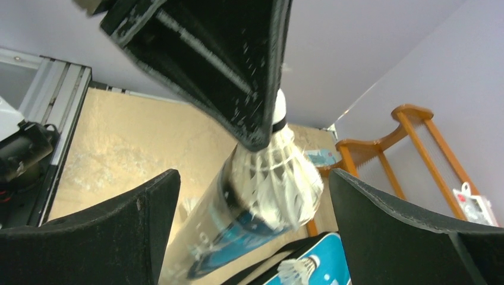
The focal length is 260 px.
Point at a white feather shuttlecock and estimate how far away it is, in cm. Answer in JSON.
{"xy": [277, 180], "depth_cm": 14.8}
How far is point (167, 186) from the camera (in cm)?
12.8
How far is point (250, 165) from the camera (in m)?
0.147
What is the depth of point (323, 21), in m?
0.575
